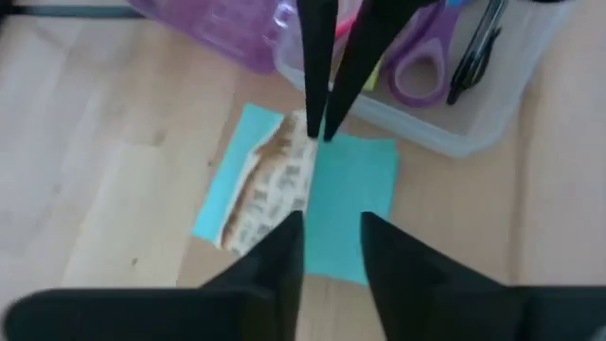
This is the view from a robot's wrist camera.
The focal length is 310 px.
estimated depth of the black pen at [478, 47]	0.184 metres
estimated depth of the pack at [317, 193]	0.182 metres
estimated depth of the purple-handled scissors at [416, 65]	0.193 metres
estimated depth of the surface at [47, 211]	0.240 metres
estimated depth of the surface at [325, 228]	0.178 metres
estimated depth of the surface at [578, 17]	0.178 metres
